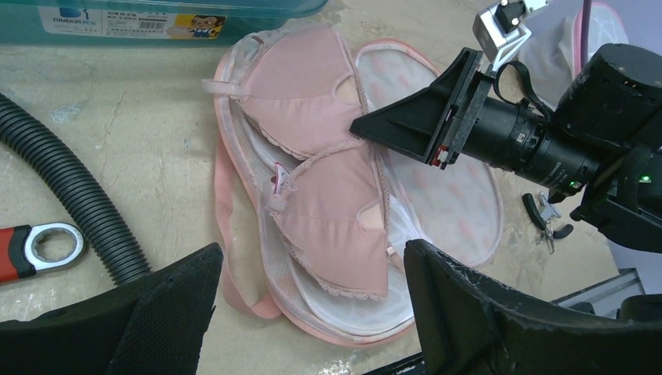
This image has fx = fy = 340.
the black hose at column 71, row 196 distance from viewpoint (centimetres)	22.2
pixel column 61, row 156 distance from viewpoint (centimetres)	22.7
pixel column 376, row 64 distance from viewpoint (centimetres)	42.5
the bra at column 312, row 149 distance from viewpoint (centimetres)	30.5
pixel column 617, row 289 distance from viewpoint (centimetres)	56.4
